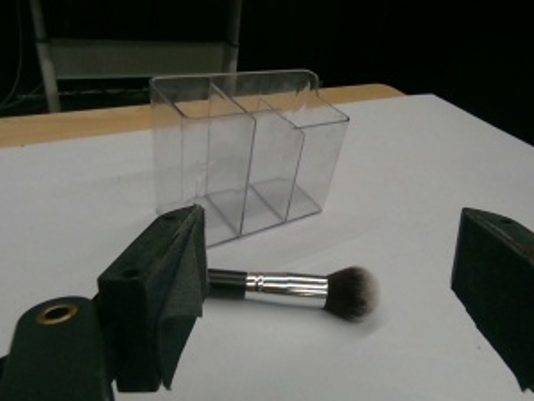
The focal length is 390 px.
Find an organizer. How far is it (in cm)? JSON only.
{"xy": [248, 133], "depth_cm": 23.2}
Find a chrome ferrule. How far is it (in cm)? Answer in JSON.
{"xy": [285, 289], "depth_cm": 24.0}
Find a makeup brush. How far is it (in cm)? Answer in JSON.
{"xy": [343, 290], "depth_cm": 24.1}
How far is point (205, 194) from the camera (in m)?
0.243
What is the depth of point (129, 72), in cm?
160.0
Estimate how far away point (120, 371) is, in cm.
7.1
